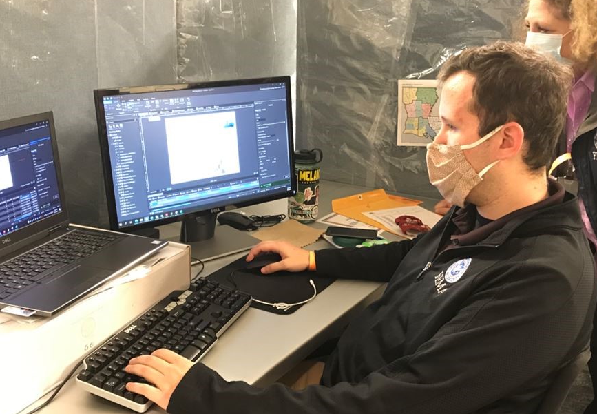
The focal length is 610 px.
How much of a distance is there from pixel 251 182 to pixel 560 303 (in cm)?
97

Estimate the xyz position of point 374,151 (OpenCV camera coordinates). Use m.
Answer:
(0.29, -0.21, 2.31)

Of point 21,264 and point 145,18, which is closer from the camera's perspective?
point 21,264

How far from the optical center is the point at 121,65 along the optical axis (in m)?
1.71

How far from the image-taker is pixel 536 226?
1090 mm

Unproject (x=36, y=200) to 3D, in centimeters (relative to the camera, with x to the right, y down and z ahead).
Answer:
(-54, -1, 129)

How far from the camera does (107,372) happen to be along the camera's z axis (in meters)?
1.02

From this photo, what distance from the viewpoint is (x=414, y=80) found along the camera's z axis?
2153 millimetres

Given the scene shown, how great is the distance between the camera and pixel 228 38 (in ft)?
6.82

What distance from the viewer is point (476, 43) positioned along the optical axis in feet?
6.66

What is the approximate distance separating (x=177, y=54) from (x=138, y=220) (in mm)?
646

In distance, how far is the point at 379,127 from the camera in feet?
7.45

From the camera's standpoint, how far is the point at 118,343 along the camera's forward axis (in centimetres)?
109

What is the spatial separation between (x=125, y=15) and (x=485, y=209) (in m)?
1.10

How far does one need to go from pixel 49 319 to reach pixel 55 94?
0.72m

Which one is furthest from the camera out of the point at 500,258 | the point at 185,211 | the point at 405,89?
the point at 405,89

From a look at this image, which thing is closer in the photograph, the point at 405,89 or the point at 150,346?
the point at 150,346

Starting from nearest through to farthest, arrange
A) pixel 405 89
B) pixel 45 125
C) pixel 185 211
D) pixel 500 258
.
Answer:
pixel 500 258
pixel 45 125
pixel 185 211
pixel 405 89

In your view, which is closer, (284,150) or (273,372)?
(273,372)

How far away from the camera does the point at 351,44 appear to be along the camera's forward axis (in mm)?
2247

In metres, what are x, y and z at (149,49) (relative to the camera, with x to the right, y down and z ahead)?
(-0.43, -0.46, 1.80)

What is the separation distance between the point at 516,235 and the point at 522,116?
8.9 inches

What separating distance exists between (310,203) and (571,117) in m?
0.80
